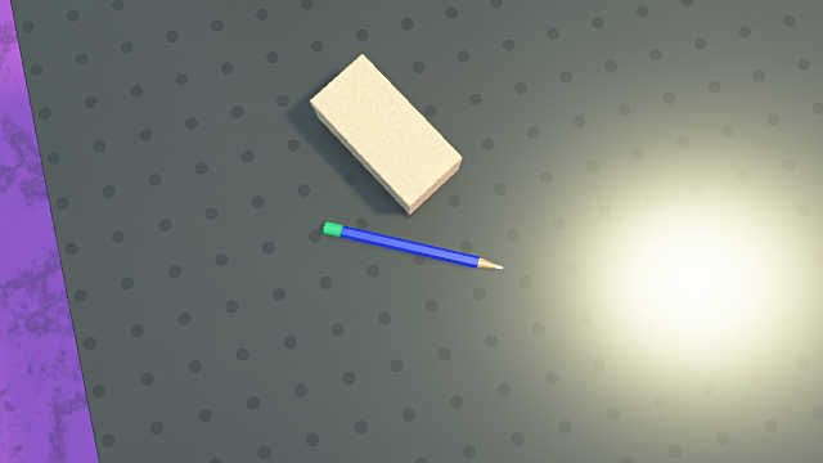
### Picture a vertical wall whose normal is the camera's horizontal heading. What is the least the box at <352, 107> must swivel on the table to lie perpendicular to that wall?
40°

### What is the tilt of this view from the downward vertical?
6°

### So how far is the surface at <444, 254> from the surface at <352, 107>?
5 in

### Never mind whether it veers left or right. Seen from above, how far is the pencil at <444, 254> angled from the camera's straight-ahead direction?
74°

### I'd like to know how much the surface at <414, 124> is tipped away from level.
0°

